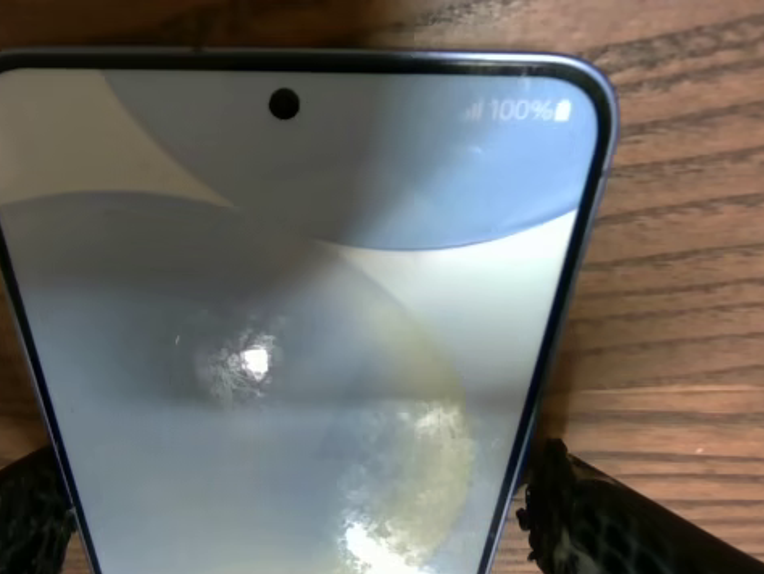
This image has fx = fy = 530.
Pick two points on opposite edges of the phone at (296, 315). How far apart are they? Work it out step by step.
Physical size ≈ 8.2 cm
Edge pixels: (13, 312), (561, 318)
Apparent size = √((561 - 13)² + (318 - 312)²) = 548 px
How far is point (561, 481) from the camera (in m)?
0.089
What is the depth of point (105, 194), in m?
0.069
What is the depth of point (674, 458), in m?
0.098
